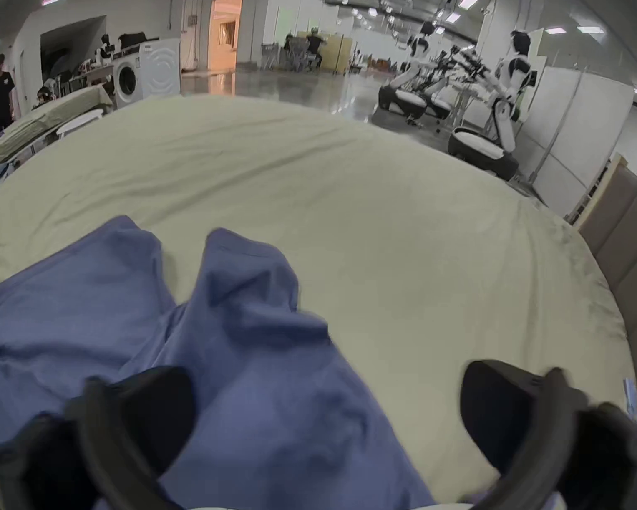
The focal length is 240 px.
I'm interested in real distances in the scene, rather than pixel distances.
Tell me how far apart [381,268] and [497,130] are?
8.116 ft

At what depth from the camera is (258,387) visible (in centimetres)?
15.7

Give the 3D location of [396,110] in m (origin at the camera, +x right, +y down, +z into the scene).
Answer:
(1.143, -2.125, 2.959)

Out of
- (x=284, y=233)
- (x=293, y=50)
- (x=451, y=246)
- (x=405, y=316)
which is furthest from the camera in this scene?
(x=293, y=50)

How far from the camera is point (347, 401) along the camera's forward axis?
15.5 cm

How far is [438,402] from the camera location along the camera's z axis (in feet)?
0.544

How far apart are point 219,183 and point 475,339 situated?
403 millimetres

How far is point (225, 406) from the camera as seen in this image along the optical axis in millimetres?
142

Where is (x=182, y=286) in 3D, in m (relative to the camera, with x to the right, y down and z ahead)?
(-0.133, 0.031, 0.208)

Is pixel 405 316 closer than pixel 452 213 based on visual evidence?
Yes

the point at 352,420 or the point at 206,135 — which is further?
the point at 206,135

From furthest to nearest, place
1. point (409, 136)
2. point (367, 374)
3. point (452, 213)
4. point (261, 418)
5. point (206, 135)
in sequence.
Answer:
point (409, 136)
point (206, 135)
point (452, 213)
point (367, 374)
point (261, 418)

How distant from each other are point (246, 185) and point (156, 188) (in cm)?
15.0

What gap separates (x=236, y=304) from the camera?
19.1 centimetres

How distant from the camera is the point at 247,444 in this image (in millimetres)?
124

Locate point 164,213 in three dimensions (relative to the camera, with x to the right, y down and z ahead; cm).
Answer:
(-20.6, -5.5, 27.3)

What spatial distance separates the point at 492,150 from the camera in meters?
1.639

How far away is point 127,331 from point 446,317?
0.317 meters

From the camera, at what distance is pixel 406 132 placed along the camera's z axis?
7.892ft

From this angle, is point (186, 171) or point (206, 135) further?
point (206, 135)

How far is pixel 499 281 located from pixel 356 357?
259 mm

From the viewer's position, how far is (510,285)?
282mm

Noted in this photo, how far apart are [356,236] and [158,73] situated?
9.371 ft
